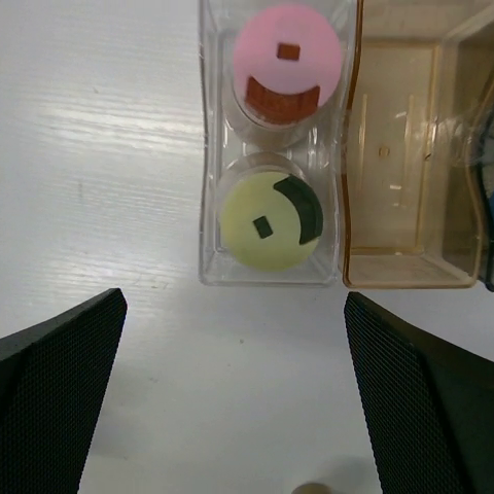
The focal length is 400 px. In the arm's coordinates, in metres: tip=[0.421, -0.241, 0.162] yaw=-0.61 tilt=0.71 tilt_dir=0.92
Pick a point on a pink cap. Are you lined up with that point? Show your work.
Pink cap: pixel (287, 48)
Going straight down, the gripper lands at: (236, 240)
Gap right in the image ≈ 0.022 m
Gap up in the image ≈ 0.096 m
Image right, in the arm's axes = (cos(yaw), sin(yaw)) = (cos(-0.61), sin(-0.61)) = (0.820, -0.573)
Image up, in the arm's axes = (-sin(yaw), cos(yaw)) = (0.573, 0.820)
Move = gap right * image right + gap up * image up = 0.022 * (0.820, -0.573) + 0.096 * (0.573, 0.820) = (0.073, 0.066) m
New position = tip + move = (0.421, -0.241) + (0.073, 0.066) = (0.494, -0.175) m
Length of the move = sqrt(0.073^2 + 0.066^2) = 0.098 m
Lined up (within 0.02 m)? 0.098 >= 0.02, so no
